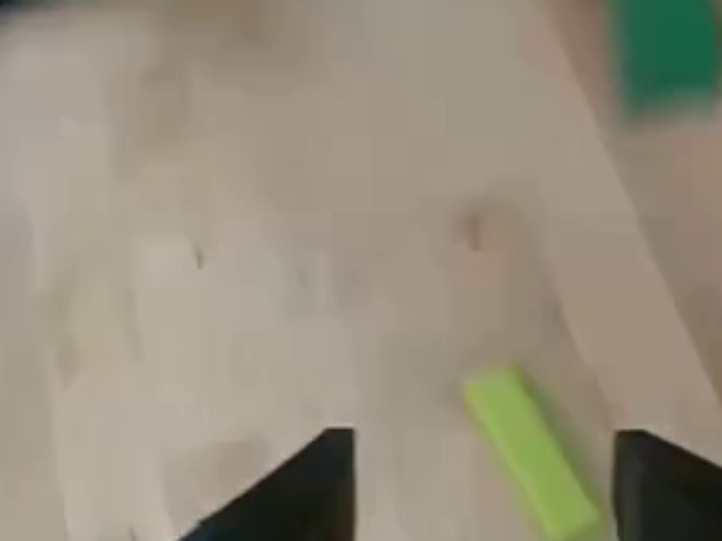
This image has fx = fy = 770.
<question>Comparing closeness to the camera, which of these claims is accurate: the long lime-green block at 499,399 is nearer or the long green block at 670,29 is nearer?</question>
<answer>The long green block is nearer.</answer>
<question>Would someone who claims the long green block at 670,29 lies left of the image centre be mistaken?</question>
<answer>Yes.</answer>
